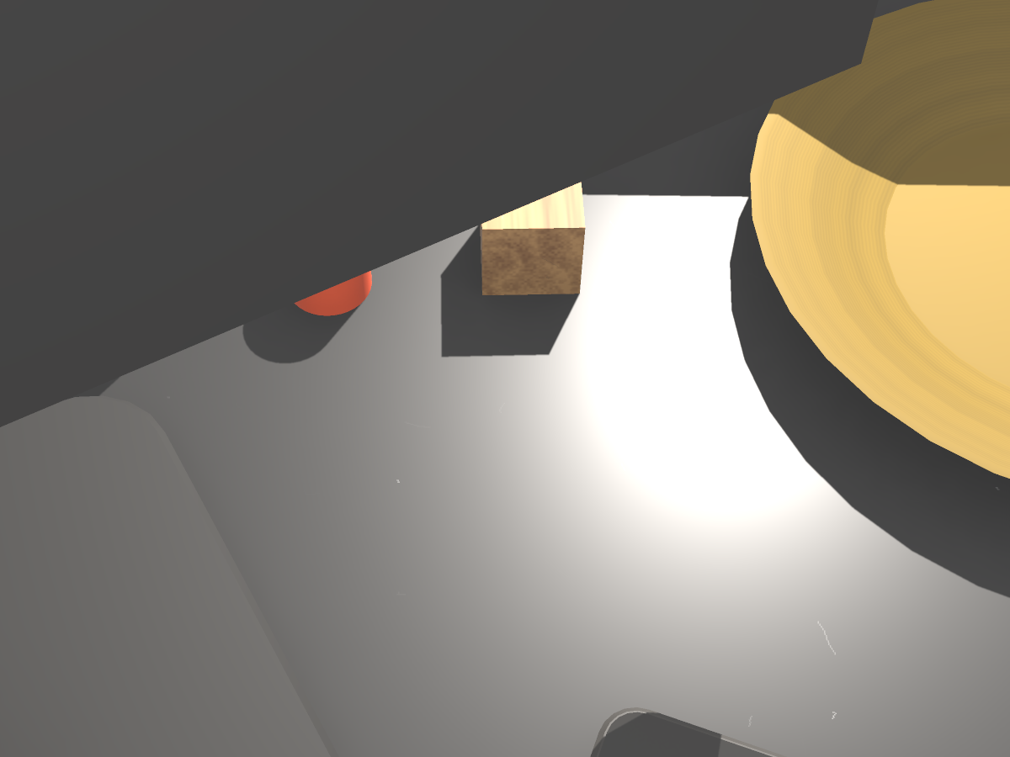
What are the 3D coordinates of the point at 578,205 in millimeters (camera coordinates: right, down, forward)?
(22, -52, 433)

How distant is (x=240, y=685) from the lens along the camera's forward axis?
36.2 cm

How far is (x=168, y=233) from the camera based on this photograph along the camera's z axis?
262mm

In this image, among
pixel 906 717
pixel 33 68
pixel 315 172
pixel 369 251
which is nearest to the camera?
pixel 33 68

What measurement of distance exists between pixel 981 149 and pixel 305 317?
23.4cm

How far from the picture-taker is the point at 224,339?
0.44m

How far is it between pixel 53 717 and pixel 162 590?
0.04m

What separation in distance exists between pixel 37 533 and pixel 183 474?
41 mm

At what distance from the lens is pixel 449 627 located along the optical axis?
0.38m

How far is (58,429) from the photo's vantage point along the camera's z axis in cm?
40.7

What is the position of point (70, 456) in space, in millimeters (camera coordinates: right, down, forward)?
(-121, 22, 402)

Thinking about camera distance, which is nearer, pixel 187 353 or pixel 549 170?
pixel 549 170

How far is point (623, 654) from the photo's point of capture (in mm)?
379

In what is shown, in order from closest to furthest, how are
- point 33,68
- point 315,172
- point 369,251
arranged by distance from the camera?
point 33,68 → point 315,172 → point 369,251

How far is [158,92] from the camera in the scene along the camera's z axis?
0.24 m

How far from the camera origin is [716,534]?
40.1 centimetres

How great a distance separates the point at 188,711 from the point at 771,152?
0.25 m

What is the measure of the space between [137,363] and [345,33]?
8.0cm

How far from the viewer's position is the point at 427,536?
40.0 centimetres

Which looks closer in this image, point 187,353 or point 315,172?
point 315,172

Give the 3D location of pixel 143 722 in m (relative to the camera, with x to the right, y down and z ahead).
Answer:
(-0.089, 0.085, 0.356)

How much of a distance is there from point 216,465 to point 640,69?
18.2 centimetres

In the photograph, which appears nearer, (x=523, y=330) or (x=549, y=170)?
(x=549, y=170)
